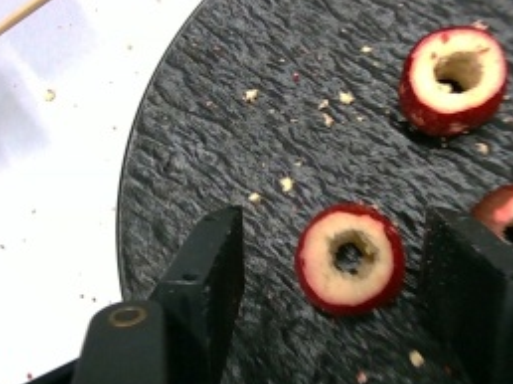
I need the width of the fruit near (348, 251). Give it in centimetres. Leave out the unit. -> 2.9
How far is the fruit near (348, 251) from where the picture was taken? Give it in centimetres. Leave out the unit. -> 12.2
